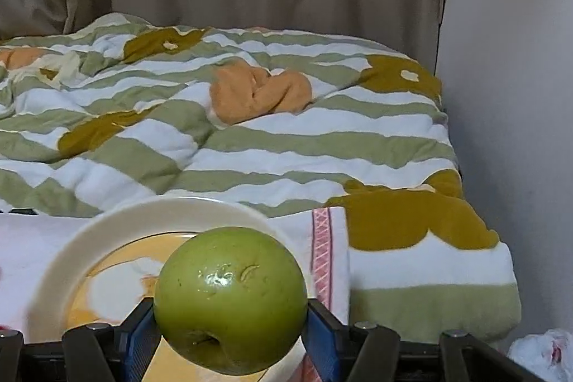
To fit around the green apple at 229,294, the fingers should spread 47 mm.
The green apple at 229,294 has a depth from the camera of 115 mm.
